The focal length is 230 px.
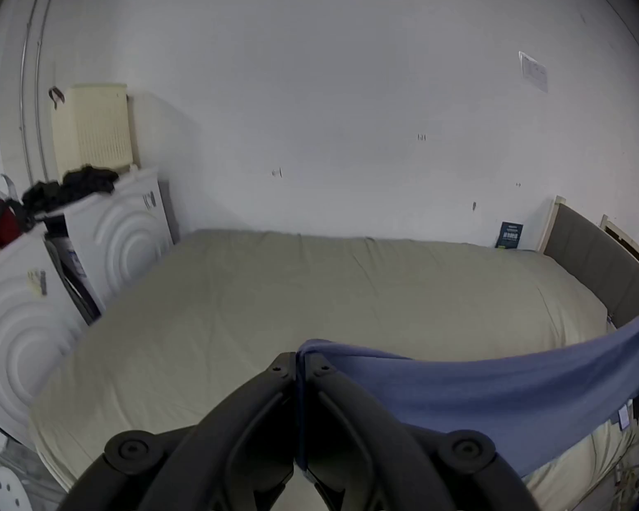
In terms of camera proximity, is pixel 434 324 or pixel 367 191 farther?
pixel 367 191

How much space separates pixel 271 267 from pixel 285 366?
74.5 cm

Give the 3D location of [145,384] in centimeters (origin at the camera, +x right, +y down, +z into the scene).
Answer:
(-39.0, 30.1, 38.2)

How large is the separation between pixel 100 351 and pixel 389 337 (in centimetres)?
79.2

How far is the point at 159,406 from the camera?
1.147 ft

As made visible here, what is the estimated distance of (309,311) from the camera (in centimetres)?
63.9

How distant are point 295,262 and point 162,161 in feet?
3.089

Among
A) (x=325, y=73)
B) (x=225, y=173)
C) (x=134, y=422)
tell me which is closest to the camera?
(x=134, y=422)

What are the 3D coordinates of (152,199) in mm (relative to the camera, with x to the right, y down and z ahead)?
(-801, -274, 914)

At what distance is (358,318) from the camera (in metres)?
0.622

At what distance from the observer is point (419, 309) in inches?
25.81

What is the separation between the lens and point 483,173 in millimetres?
937

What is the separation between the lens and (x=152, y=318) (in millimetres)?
555

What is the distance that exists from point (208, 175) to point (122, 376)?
3.208ft

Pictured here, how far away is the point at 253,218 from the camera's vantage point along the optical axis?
1.155m

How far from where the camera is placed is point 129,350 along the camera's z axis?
1.462 feet

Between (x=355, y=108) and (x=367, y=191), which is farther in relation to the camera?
(x=367, y=191)

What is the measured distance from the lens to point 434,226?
1.099 meters

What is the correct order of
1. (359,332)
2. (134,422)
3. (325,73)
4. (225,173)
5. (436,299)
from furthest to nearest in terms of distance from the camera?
(225,173) > (325,73) > (436,299) > (359,332) > (134,422)

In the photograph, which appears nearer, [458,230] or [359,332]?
[359,332]

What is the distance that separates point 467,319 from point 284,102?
3.512 feet

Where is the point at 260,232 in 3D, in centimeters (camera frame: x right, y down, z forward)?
(-28.2, -11.4, 110.1)

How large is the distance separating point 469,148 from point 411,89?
382 millimetres
